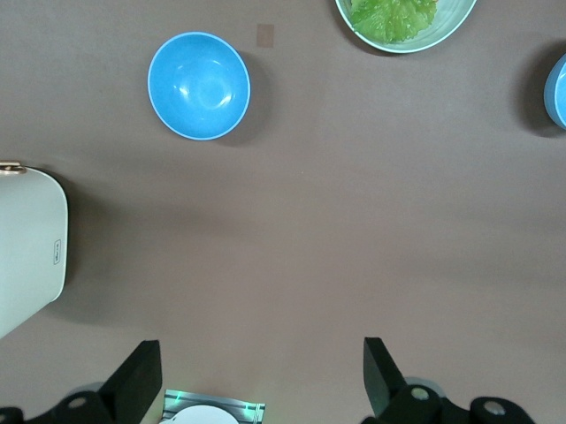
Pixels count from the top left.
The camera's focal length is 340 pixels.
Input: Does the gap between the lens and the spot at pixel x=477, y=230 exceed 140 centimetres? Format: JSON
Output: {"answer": false}
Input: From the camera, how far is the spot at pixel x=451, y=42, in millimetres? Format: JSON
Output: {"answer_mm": 482}
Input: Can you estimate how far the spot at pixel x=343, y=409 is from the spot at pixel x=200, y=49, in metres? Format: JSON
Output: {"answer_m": 0.68}
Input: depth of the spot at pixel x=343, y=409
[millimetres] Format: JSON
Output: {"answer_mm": 671}
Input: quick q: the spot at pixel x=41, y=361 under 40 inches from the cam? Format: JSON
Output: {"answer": true}
